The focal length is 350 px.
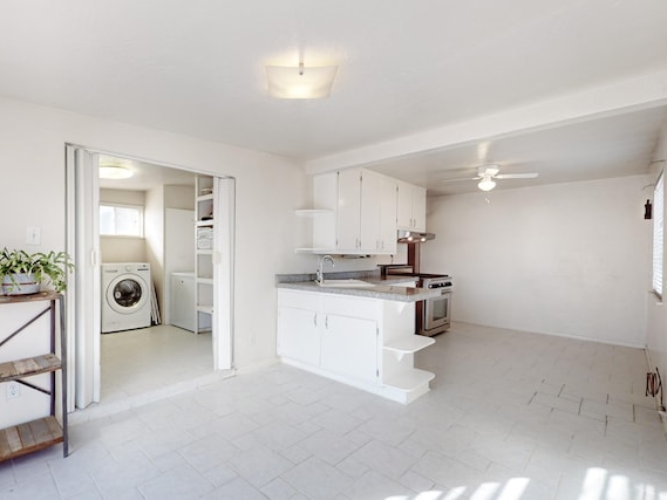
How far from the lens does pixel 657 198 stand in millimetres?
3573

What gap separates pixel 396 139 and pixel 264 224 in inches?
62.5

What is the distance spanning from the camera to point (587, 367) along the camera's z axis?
3.93 metres

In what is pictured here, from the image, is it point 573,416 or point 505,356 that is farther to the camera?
point 505,356

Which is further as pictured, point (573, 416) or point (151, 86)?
point (573, 416)

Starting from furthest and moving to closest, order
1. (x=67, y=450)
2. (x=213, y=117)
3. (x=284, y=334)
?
(x=284, y=334)
(x=213, y=117)
(x=67, y=450)

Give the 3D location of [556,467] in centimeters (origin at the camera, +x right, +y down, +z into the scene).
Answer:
(130, 128, 210)

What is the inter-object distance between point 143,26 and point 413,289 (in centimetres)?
278

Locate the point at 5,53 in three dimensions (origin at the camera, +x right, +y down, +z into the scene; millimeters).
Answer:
(-1653, -992, 1736)

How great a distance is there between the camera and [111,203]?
5.58 meters

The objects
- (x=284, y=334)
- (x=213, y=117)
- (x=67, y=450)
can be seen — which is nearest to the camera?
(x=67, y=450)

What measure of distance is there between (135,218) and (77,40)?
15.5 ft

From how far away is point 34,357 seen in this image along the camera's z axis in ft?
7.55

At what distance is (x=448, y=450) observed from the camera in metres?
2.26

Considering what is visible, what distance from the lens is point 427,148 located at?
301 centimetres

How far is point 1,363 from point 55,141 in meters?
1.52

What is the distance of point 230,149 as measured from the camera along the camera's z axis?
343cm

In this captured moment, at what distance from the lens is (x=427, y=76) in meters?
2.04

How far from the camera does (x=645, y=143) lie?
129 inches

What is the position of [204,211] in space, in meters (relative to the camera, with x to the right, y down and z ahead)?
(-1.76, -0.53, 4.77)

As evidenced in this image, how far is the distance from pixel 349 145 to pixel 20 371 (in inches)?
118

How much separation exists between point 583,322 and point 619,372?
1460 millimetres

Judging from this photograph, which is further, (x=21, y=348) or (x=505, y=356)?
(x=505, y=356)
